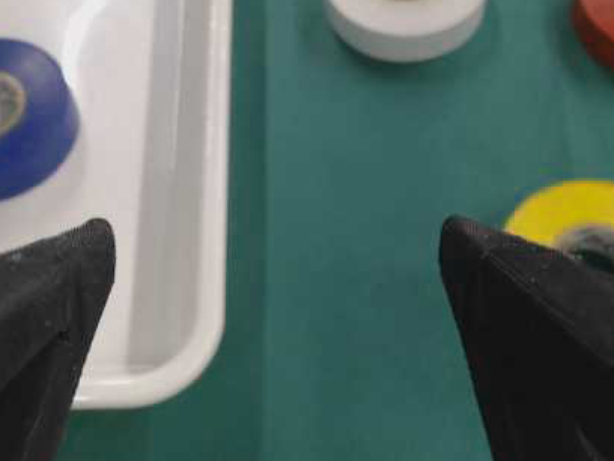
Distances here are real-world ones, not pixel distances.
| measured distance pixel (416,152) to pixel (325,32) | 78 mm. |
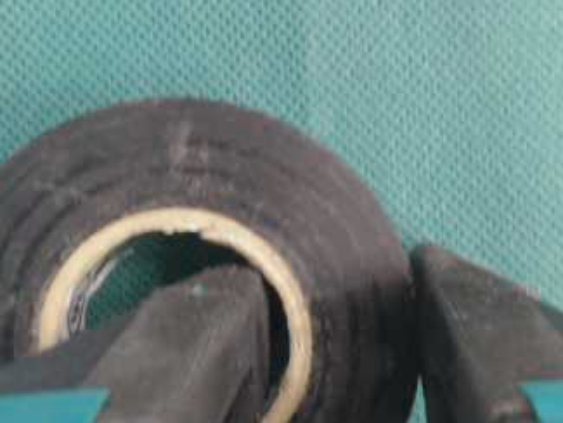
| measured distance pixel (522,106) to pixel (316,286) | 38 mm. |
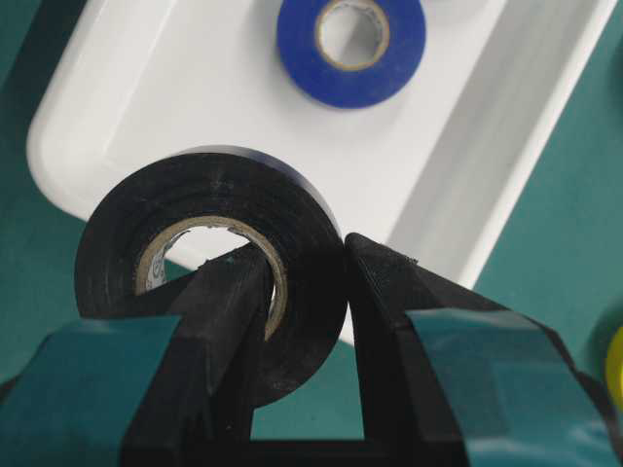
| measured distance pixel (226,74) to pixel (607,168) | 218 mm. |
